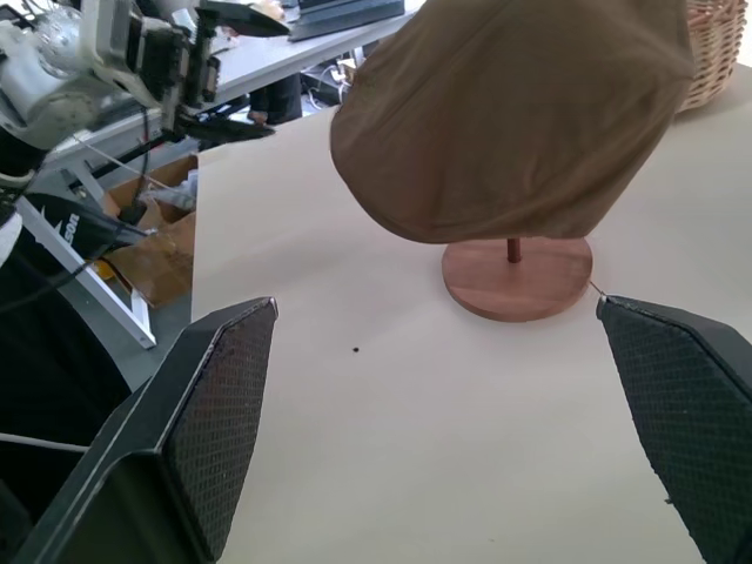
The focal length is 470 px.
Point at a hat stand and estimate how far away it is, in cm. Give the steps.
Position in the image: (529, 284)
Endpoints: (444, 280), (589, 280)
Size in the image = 589 - 444 = 145 px
Real size: about 12.9 cm
Distance = focal length * real size / size in the image = 470 * 12.9 / 145 = 41.8 cm
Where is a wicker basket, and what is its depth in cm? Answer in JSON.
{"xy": [717, 20], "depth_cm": 50.2}
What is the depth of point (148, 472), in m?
0.057
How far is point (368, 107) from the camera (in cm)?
32.7
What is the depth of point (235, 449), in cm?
7.7
